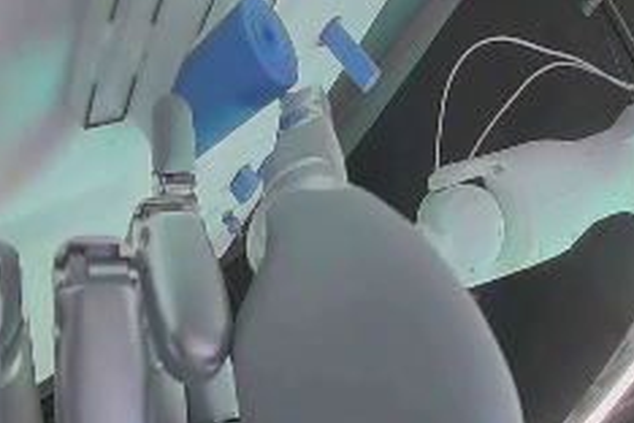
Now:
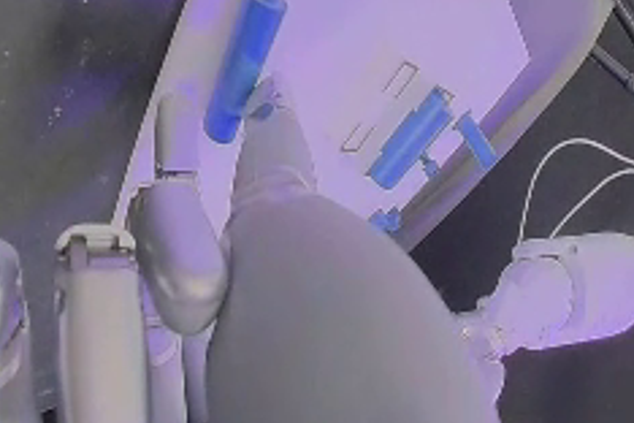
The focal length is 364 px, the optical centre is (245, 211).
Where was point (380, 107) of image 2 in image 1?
[124, 57]
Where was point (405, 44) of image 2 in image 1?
out of view
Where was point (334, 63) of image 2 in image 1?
out of view
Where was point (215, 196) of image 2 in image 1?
out of view
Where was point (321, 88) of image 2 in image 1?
out of view
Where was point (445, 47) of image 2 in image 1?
out of view
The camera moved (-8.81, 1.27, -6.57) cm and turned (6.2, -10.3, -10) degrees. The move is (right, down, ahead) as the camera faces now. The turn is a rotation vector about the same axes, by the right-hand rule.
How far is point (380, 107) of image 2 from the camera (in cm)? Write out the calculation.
Same point in image 1: (124, 57)
Lens distortion: too large to triangulate
Depth ≈ 19.1 cm
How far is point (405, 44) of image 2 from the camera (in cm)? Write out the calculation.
Same point in image 1: out of view, so can't triangulate
Depth ≈ 17.9 cm
